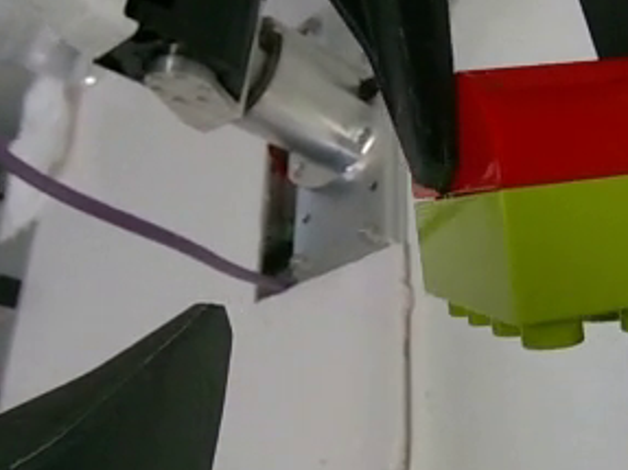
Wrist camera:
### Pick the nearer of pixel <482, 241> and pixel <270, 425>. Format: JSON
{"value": "pixel <482, 241>"}

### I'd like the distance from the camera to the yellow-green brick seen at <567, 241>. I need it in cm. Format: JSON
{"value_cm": 11.6}

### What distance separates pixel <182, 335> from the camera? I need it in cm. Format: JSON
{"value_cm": 13.2}

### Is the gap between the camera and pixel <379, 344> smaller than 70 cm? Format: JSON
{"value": true}

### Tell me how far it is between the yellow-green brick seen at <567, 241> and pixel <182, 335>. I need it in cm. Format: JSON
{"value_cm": 5.8}

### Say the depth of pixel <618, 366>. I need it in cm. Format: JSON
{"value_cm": 34.4}

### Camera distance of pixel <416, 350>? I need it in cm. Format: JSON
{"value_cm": 43.9}

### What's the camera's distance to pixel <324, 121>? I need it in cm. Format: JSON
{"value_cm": 50.0}

